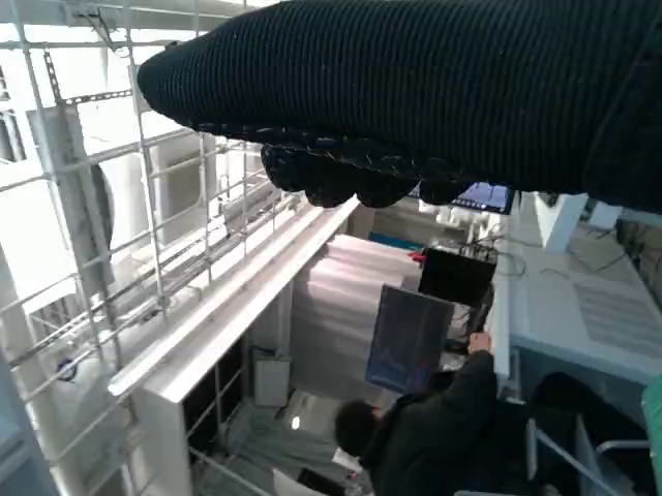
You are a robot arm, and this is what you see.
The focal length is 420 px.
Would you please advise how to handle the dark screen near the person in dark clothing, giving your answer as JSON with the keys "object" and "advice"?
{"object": "dark screen", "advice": "Hold it by the edges of its frame, avoid pressing on the display, and check for attached cables before moving it."}
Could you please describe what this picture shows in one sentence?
The picture shows a tilted view of a cluttered indoor workspace with a white wire grid on the left, dark screens and a person in dark clothing below, and a large dark ribbed object across the top.
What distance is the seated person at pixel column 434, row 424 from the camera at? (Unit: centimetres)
108.9
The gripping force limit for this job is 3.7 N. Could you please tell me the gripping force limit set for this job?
The gripping force limit for this job is 3.7 N.
